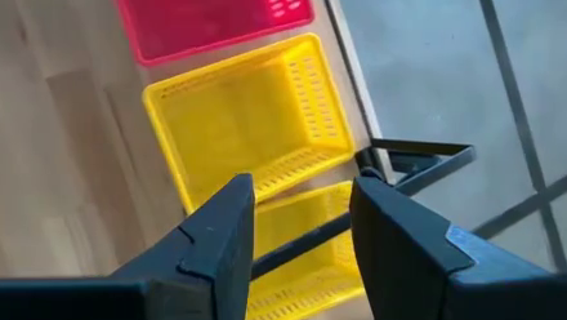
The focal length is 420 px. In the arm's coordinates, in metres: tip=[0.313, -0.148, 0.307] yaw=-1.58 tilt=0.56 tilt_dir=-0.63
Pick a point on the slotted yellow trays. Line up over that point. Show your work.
Slotted yellow trays: at (246, 118)
Where the gripper would land: (166, 164)
Gap right in the image ≈ 0.070 m
Gap up in the image ≈ 0.044 m
Image right, in the arm's axes = (cos(yaw), sin(yaw)) = (cos(-1.58), sin(-1.58)) = (-0.009, -1.000)
Image up, in the arm's axes = (-sin(yaw), cos(yaw)) = (1.000, -0.009)
Move = gap right × image right + gap up × image up = 0.070 × (-0.009, -1.000) + 0.044 × (1.000, -0.009) = (0.043, -0.070) m
New position = tip + move = (0.313, -0.148) + (0.043, -0.070) = (0.356, -0.218) m
Length of the move = √(0.043² + (-0.070)²) = 0.082 m
Already lined up (within 0.02 m)? 0.082 ≥ 0.02, so no
